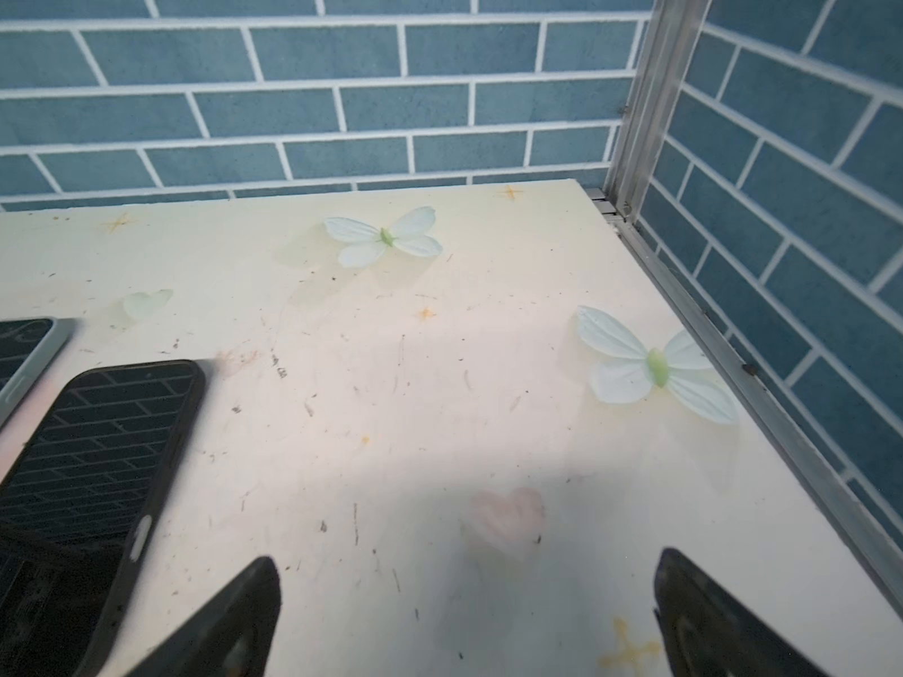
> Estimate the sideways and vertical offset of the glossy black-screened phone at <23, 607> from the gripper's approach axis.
Left by 7.0 in, then down by 2.7 in.
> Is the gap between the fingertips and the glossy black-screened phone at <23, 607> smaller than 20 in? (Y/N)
Y.
